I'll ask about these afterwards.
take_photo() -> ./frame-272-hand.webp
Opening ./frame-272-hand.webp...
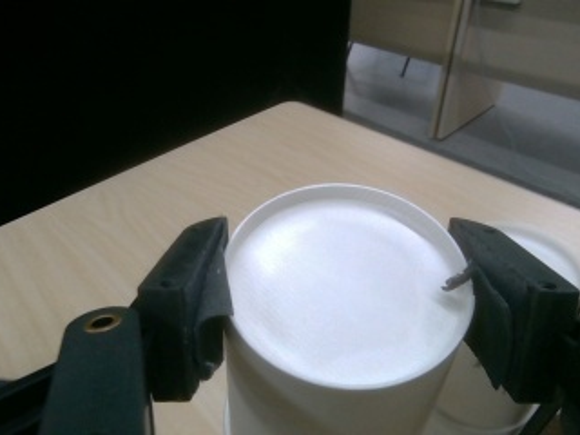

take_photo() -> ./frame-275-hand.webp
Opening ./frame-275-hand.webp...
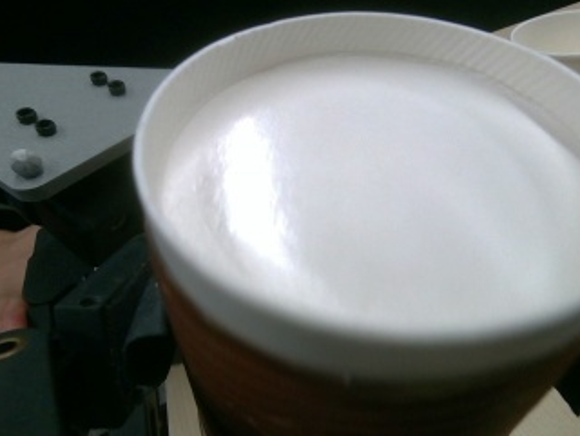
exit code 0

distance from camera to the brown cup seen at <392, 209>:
2.4 inches
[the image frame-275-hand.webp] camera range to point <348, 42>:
3.4 inches
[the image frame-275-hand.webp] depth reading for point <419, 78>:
3.2 inches
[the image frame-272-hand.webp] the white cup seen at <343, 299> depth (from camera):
3.3 inches
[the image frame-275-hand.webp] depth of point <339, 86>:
3.1 inches
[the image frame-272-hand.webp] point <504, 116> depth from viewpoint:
77.5 inches
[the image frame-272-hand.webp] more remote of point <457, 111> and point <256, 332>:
Point <457, 111>
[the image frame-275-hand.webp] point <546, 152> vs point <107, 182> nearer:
Point <546, 152>
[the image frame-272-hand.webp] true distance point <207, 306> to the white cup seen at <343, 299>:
1.1 inches
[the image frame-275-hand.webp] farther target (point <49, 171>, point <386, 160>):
Point <49, 171>
